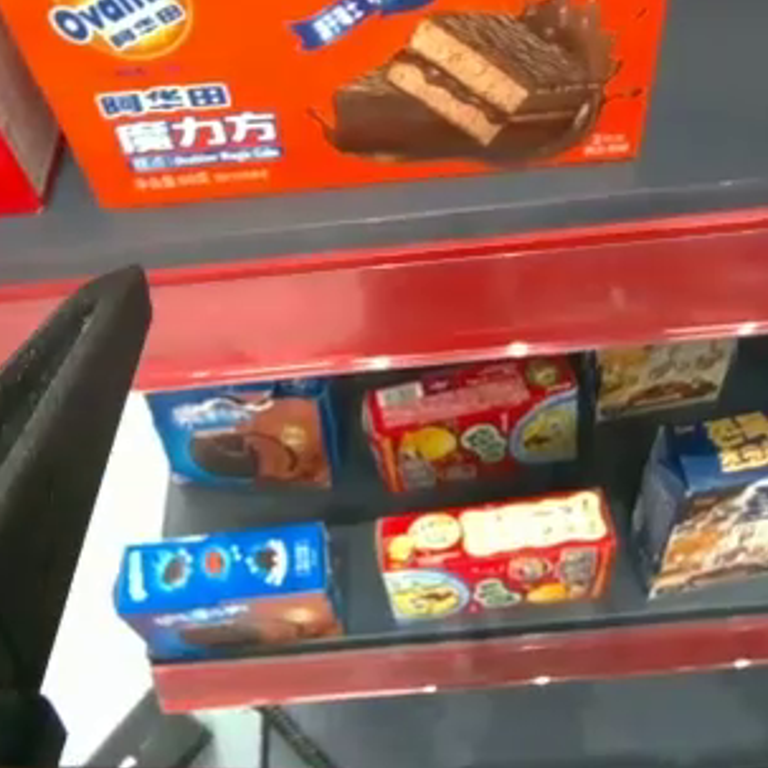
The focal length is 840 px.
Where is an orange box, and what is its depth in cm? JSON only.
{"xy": [287, 36], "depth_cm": 22.1}
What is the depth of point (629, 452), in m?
0.65
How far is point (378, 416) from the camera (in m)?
0.61
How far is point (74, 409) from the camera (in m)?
0.10
